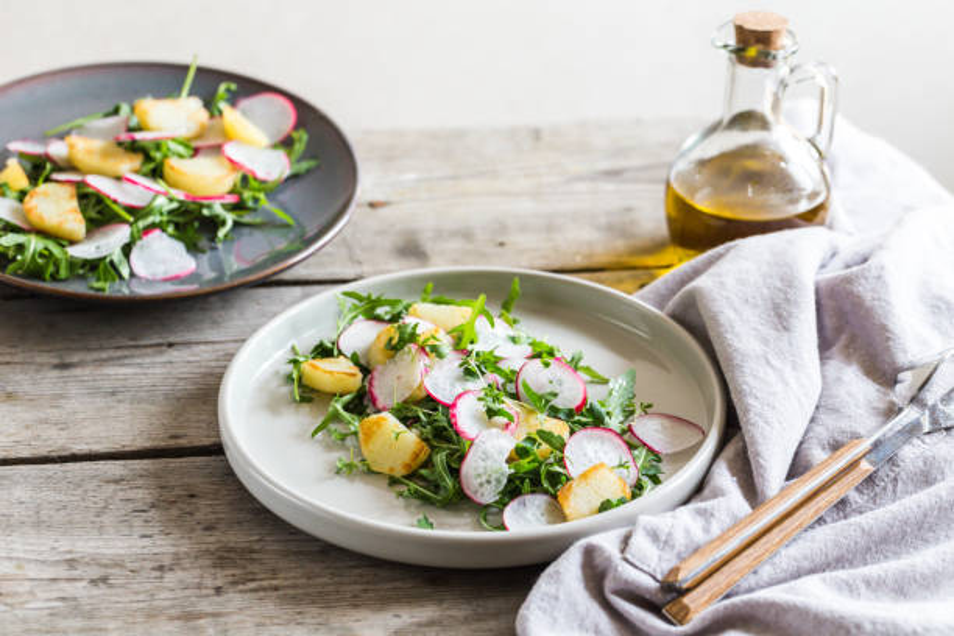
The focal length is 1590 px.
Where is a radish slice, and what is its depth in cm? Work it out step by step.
Position in the image: (599, 452)
Opposite edges: (566, 445), (638, 466)
Apparent span = sqrt((638 - 566)^2 + (466 - 445)^2) = 75 px
Actual span ≈ 3.8 cm
Distance = focal length * actual span / apparent span = 1590 * 3.8 / 75 = 80.6 cm
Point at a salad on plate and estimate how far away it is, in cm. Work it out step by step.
Position in the image: (482, 410)
Opposite edges: (295, 354), (660, 469)
Apparent span = sqrt((660 - 295)^2 + (469 - 354)^2) = 383 px
Actual span ≈ 20.0 cm
Distance = focal length * actual span / apparent span = 1590 * 20.0 / 383 = 83.0 cm
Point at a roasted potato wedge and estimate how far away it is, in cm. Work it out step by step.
Position in the image: (102, 156)
Opposite edges: (67, 147), (139, 166)
Apparent span = sqrt((139 - 67)^2 + (166 - 147)^2) = 74 px
Actual span ≈ 4.7 cm
Distance = focal length * actual span / apparent span = 1590 * 4.7 / 74 = 101.0 cm
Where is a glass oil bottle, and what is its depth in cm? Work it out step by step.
Position in the image: (753, 145)
Opposite edges: (722, 242), (784, 21)
Apparent span = sqrt((784 - 722)^2 + (242 - 21)^2) = 230 px
Actual span ≈ 13.9 cm
Distance = focal length * actual span / apparent span = 1590 * 13.9 / 230 = 96.1 cm
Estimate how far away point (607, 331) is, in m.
0.938
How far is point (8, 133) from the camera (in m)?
1.080
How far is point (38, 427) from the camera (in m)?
0.869
